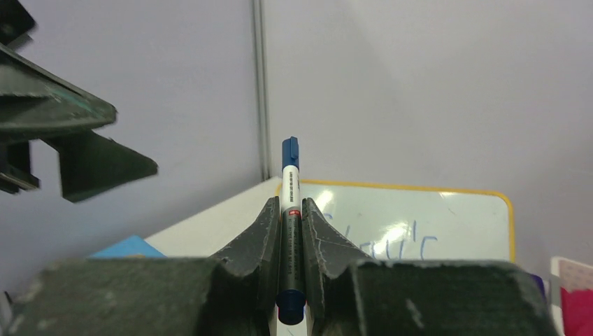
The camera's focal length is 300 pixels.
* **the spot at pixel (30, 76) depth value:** 7.0 inches
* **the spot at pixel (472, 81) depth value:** 23.5 inches
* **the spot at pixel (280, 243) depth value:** 4.7 inches
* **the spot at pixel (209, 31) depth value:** 30.9 inches
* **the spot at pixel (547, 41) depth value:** 20.0 inches
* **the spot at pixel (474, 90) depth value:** 23.6 inches
